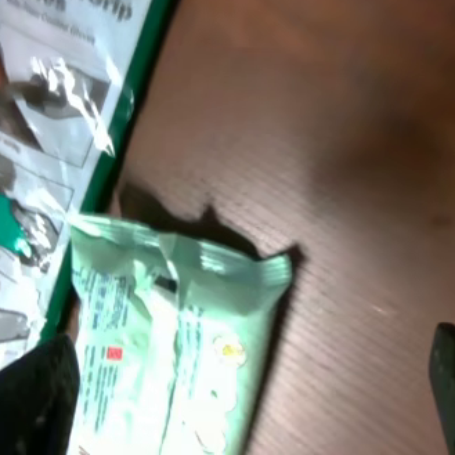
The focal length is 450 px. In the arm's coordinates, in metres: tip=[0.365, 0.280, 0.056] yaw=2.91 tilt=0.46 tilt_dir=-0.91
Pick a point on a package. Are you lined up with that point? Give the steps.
Package: pixel (179, 296)
Spot straight below the gripper: (313, 278)
Gap right in the image ≈ -0.041 m
Gap up in the image ≈ -0.006 m
Image right, in the arm's axes = (cos(yaw), sin(yaw)) = (cos(2.91), sin(2.91)) = (-0.973, 0.230)
Image up, in the arm's axes = (-sin(yaw), cos(yaw)) = (-0.230, -0.973)
Move = gap right * image right + gap up * image up = -0.041 * (-0.973, 0.230) + (-0.006) * (-0.230, -0.973) = (0.041, -0.004) m
Goal = tip + move = (0.365, 0.280) + (0.041, -0.004) = (0.406, 0.276) m
Distance to move = sqrt(0.041^2 + (-0.004)^2) = 0.041 m
Lined up (within 0.02 m)? 0.041 >= 0.02, so no
